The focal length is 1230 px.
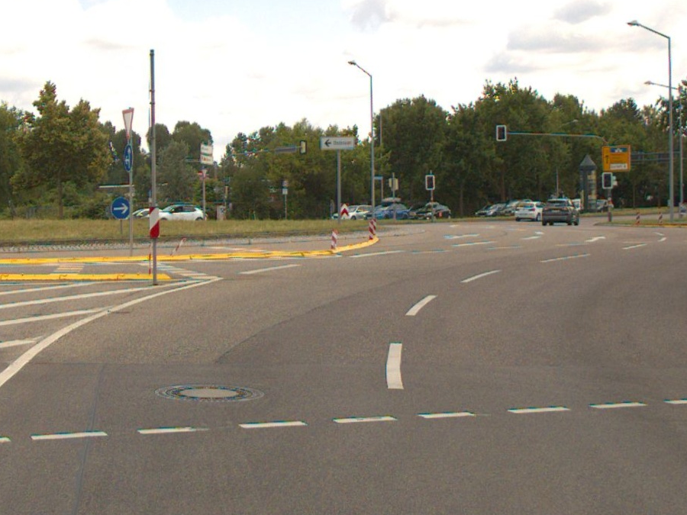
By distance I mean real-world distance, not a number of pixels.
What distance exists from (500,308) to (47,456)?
1054 cm

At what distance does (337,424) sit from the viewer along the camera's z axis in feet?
27.5

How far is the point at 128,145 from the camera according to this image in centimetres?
2693

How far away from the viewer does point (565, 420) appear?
28.8ft

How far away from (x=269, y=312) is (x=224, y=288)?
3546 mm

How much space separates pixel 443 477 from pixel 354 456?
2.32ft

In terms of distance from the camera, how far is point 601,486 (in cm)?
689

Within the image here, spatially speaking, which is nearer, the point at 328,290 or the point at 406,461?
the point at 406,461

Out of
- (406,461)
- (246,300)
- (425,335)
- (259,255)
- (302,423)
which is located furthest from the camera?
(259,255)

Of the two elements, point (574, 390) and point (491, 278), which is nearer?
point (574, 390)

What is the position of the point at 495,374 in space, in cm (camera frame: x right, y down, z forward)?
(131, 97, 1098)

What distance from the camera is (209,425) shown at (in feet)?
27.0

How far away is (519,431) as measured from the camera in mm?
8366

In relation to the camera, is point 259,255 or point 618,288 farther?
point 259,255

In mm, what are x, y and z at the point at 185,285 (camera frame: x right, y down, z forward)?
(-2539, 442, 19710)

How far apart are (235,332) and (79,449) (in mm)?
6420

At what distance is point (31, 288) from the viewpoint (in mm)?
19258

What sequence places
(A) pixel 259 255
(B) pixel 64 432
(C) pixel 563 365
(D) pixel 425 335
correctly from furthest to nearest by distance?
1. (A) pixel 259 255
2. (D) pixel 425 335
3. (C) pixel 563 365
4. (B) pixel 64 432

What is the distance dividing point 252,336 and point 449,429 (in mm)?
5395

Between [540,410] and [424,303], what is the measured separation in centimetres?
836

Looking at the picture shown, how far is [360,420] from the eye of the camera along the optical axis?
28.1ft

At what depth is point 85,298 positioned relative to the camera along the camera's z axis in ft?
57.0

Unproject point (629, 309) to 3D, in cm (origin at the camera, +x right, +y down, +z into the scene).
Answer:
(383, 65, 1705)
